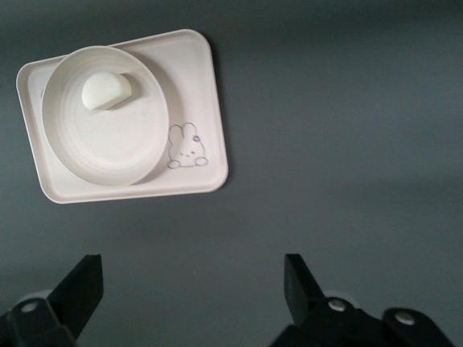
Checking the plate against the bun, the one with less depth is the bun.
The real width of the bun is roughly 6.1 cm.
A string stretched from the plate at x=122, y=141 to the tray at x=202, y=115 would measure 12.2 cm.
